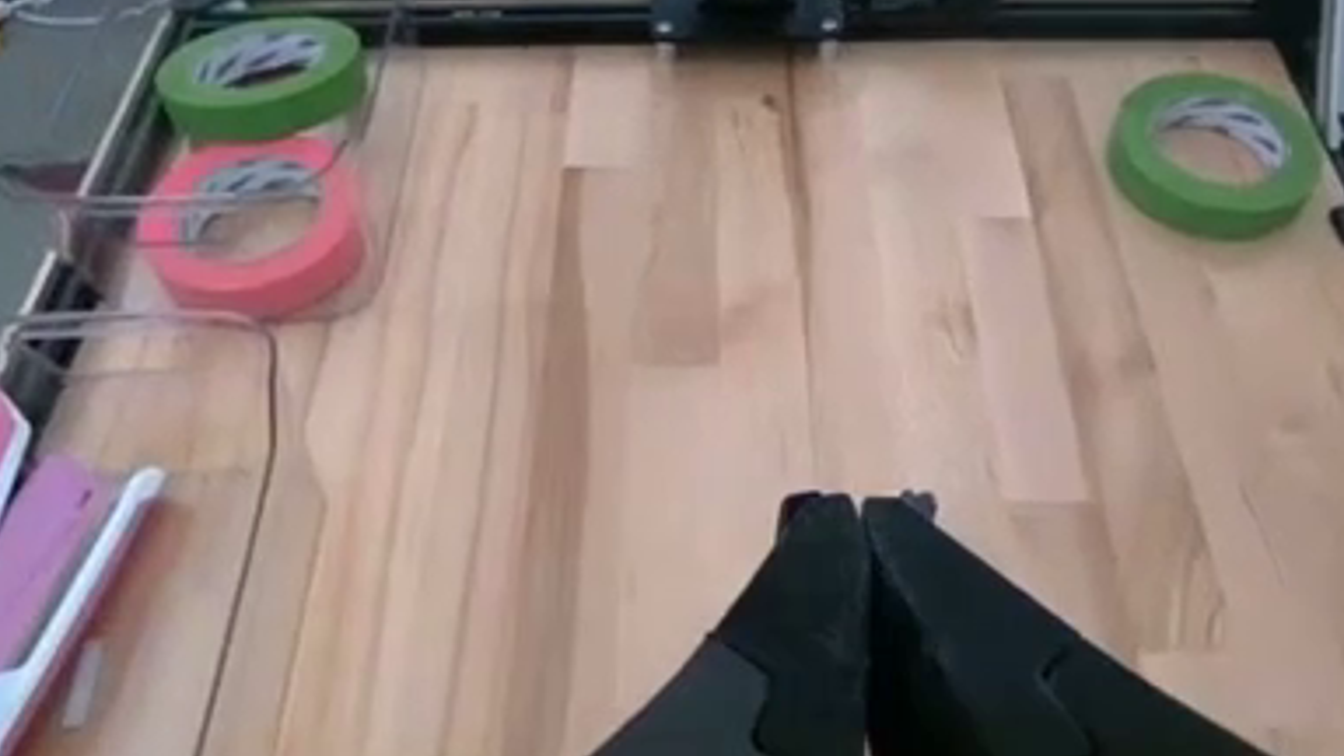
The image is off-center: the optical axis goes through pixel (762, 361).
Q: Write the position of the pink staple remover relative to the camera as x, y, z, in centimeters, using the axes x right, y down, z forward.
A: (-31.5, 7.9, 47.7)
